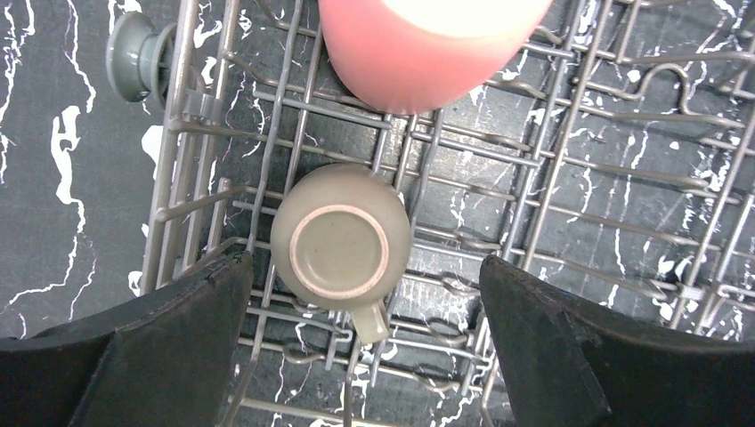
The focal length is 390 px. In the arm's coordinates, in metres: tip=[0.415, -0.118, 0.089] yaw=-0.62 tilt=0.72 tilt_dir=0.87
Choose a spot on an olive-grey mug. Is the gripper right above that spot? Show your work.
Olive-grey mug: pixel (340, 240)
Where the gripper would land: (363, 259)
Error right in the image ~ -0.009 m
Error up in the image ~ 0.008 m
Image right, in the arm's axes = (cos(yaw), sin(yaw)) = (cos(-0.62), sin(-0.62)) = (0.814, -0.581)
Image up, in the arm's axes = (-sin(yaw), cos(yaw)) = (0.581, 0.814)
Move = error right * image right + error up * image up = -0.009 * (0.814, -0.581) + 0.008 * (0.581, 0.814) = (-0.003, 0.012) m
Goal = tip + move = (0.415, -0.118) + (-0.003, 0.012) = (0.412, -0.106) m
Length of the move = sqrt((-0.003)**2 + 0.012**2) = 0.012 m
Lined up (within 0.02 m)? 0.012 < 0.02, so yes
